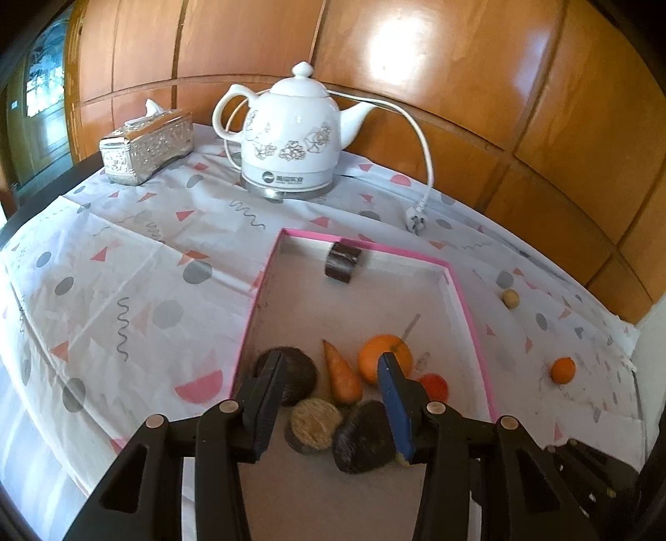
Of the spot at pixel (x=545, y=318) and the spot at pixel (x=199, y=240), the more remote from the camera is the spot at pixel (x=545, y=318).
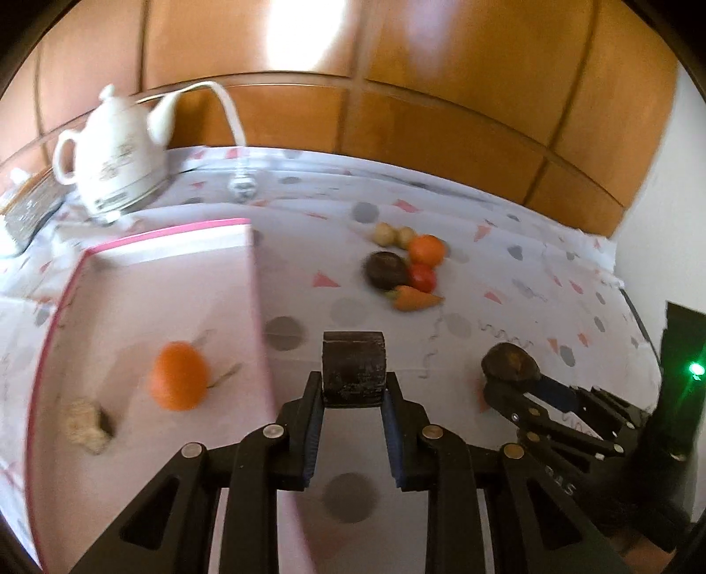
Of the spot at pixel (x=354, y=498) and the spot at pixel (x=560, y=188), the more remote from the camera is the spot at pixel (x=560, y=188).
